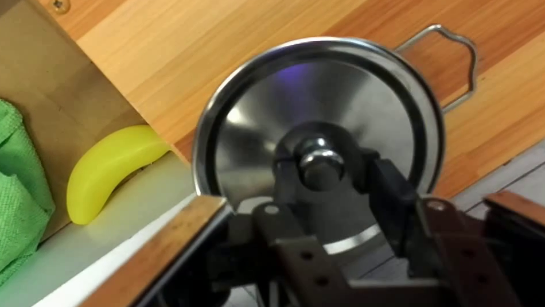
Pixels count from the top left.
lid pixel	(312, 96)
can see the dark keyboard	No.
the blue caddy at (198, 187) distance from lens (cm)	No blue caddy in this image.
